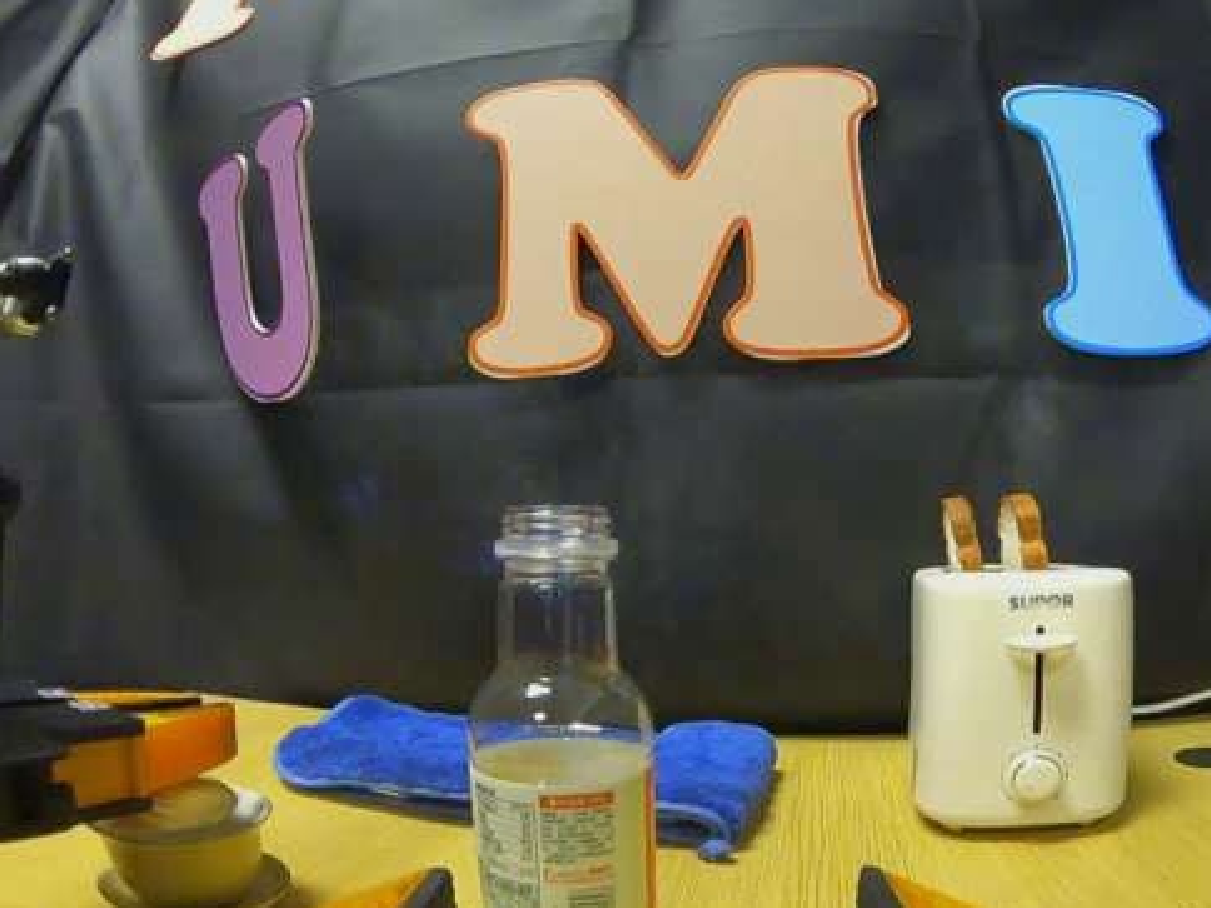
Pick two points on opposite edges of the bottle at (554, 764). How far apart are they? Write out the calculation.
Real size ~ 6.2 cm
Edges: (472, 767), (652, 761)
Apparent size = sqrt((652 - 472)**2 + (767 - 761)**2) = 180 px
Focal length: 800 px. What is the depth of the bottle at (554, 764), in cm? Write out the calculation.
Distance = focal length * real size / apparent size = 800 * 6.2 / 180 = 27.6 cm
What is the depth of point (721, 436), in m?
0.698
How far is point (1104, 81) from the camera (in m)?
0.618
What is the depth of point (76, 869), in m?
0.316
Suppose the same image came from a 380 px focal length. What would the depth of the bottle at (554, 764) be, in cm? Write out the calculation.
Distance = focal length * real size / apparent size = 380 * 6.2 / 180 = 13.1 cm
